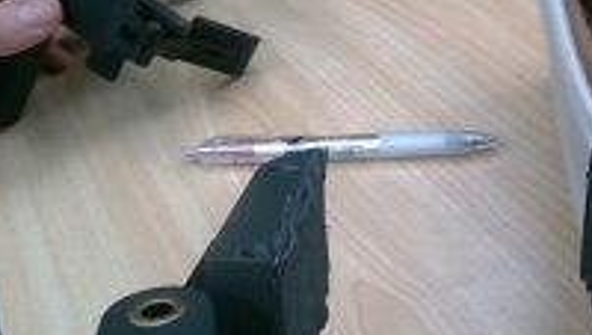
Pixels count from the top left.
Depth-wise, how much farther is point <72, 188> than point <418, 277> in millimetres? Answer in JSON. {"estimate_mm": 87}
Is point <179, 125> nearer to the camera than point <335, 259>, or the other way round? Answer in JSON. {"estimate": "point <335, 259>"}
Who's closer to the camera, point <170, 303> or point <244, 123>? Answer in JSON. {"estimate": "point <170, 303>"}
